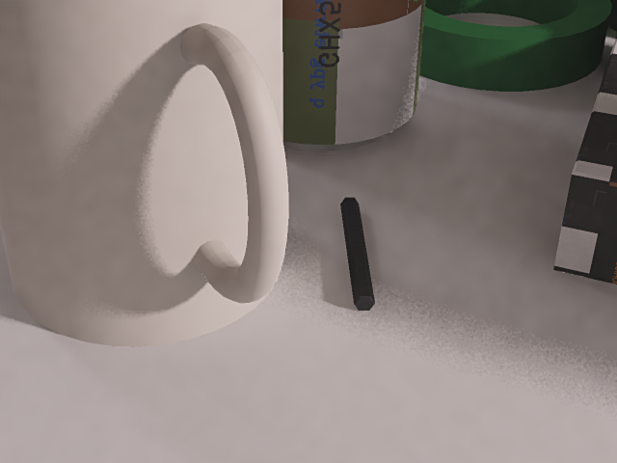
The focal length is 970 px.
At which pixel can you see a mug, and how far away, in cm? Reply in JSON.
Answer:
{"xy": [142, 164], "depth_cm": 25.0}

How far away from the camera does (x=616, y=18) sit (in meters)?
0.47

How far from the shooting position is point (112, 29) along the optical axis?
0.23 metres

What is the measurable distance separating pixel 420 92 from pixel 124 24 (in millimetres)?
217

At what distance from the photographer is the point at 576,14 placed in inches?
17.18

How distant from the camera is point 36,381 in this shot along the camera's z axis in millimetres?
271

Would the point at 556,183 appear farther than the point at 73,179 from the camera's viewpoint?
Yes

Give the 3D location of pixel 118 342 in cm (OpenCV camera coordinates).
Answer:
(-5.5, 3.2, 28.3)

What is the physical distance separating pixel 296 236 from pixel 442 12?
0.694ft

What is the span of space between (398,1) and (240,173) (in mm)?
118

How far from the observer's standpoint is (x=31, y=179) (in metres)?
0.26

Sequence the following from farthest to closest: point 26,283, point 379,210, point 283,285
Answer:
point 379,210, point 283,285, point 26,283

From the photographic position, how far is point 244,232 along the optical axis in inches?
11.04

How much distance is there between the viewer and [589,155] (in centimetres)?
30.4

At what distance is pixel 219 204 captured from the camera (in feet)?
0.88

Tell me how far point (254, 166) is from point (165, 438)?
7.9 centimetres

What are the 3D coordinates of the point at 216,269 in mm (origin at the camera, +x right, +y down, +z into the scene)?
(-25, 10, 265)

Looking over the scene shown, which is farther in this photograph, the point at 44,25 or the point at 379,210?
the point at 379,210
